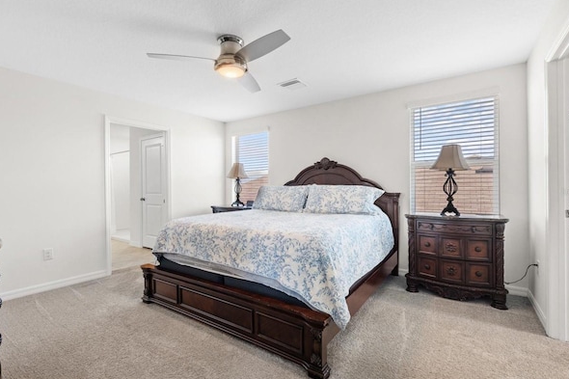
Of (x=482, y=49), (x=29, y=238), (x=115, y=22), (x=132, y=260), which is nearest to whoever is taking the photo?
(x=115, y=22)

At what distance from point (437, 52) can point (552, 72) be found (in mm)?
934

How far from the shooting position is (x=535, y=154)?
260cm

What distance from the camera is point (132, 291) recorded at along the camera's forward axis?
10.5 feet

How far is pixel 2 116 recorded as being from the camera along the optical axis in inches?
121

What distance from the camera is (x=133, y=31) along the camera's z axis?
94.3 inches

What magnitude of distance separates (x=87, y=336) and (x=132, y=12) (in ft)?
8.31

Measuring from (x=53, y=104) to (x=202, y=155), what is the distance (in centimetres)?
223

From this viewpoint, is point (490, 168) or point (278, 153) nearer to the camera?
point (490, 168)

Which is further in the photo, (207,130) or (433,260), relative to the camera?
(207,130)

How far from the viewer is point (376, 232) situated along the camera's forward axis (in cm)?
294

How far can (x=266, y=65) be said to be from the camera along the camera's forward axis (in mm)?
3023

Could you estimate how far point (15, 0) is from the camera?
202 cm

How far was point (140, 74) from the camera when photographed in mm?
3283

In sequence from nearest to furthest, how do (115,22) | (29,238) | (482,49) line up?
1. (115,22)
2. (482,49)
3. (29,238)

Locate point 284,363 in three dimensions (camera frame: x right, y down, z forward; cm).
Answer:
(0, 117, 188)

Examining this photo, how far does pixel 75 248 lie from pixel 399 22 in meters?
4.34

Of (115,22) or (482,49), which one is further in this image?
(482,49)

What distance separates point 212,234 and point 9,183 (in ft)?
8.20

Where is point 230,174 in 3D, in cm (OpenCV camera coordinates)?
(-92, -26, 486)

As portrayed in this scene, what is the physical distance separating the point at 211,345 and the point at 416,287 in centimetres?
222

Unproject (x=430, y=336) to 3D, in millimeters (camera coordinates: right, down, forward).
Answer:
(1137, 1140, 2153)

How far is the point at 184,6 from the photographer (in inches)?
81.7
